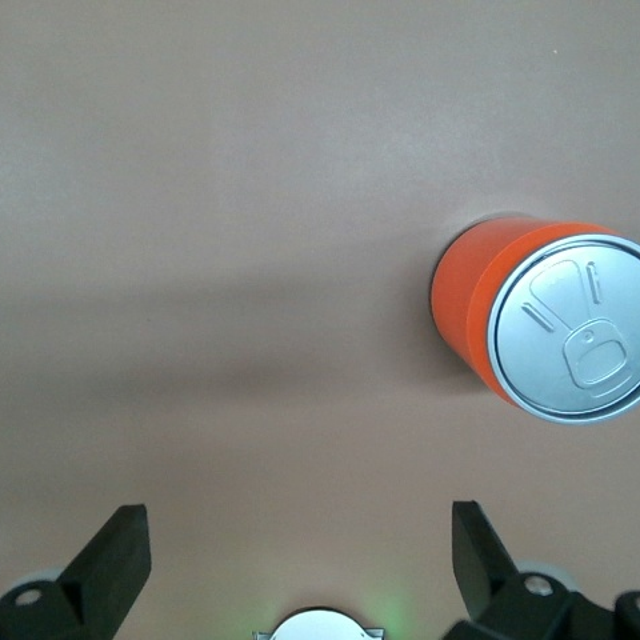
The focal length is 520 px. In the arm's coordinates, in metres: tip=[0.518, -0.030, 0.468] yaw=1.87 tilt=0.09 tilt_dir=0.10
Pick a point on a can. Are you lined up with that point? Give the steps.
Can: pixel (562, 312)
Going straight down, the gripper lands at: (329, 290)
Gap right in the picture ≈ 0.195 m
Gap up in the picture ≈ 0.011 m, ignoring height (the point only appears below the landing spot because of the viewpoint)
Picture right, in the arm's axes = (cos(yaw), sin(yaw)) = (cos(1.87), sin(1.87)) = (-0.295, 0.956)
Picture up, in the arm's axes = (-sin(yaw), cos(yaw)) = (-0.956, -0.295)
Move = gap right · picture right + gap up · picture up = 0.195 · (-0.295, 0.956) + 0.011 · (-0.956, -0.295) = (-0.068, 0.183) m
Target = tip + move = (0.518, -0.030) + (-0.068, 0.183) = (0.450, 0.153) m
Distance to move = √((-0.068)² + 0.183²) = 0.195 m
Lined up (within 0.02 m)? 0.195 ≥ 0.02, so no
